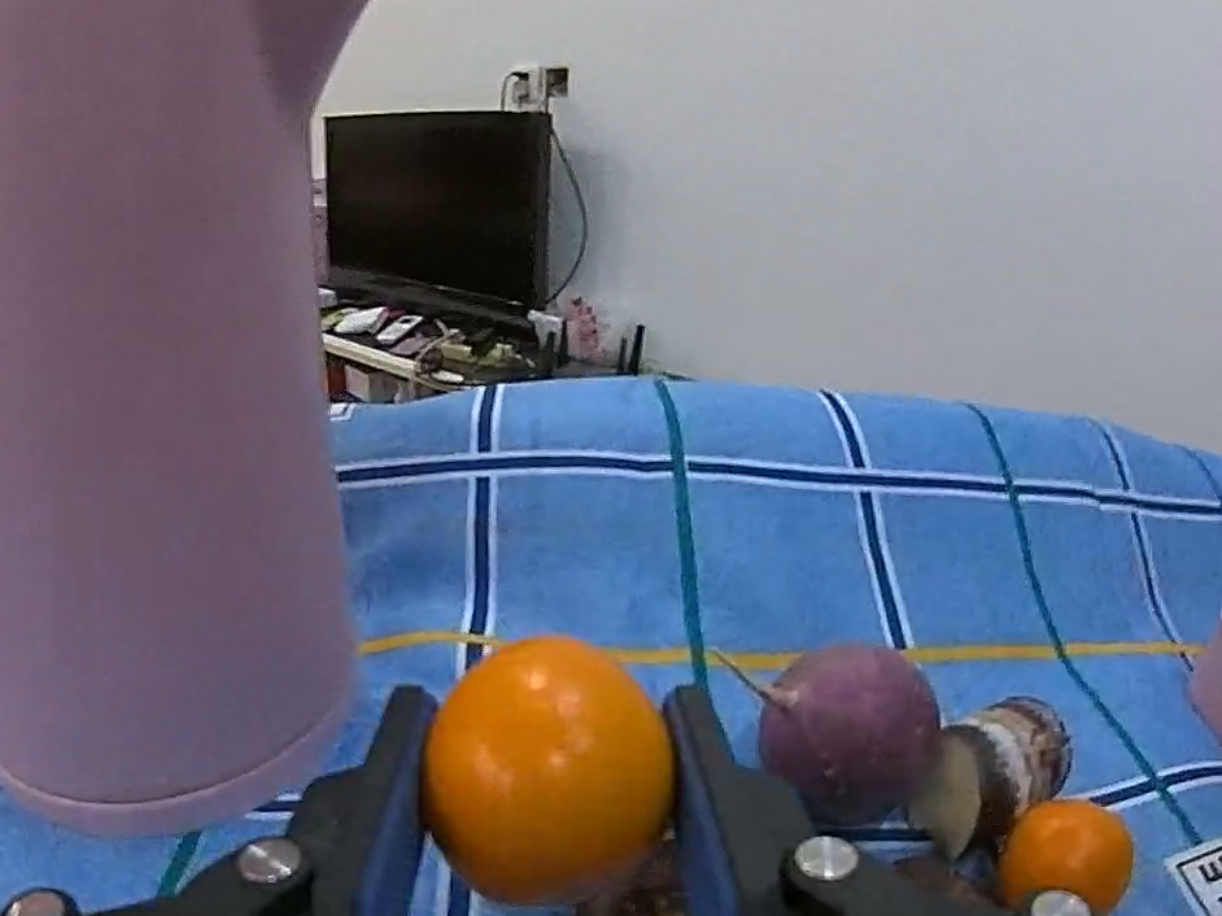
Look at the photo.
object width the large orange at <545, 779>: 3.4 cm.
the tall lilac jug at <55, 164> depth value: 12.2 cm.
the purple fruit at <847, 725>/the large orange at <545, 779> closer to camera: The large orange.
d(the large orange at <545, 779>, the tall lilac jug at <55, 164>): 14.1 cm.
